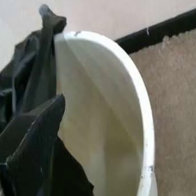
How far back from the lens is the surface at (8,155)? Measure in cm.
7.5
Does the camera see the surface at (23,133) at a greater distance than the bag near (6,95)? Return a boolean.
false
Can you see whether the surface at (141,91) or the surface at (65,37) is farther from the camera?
surface at (65,37)
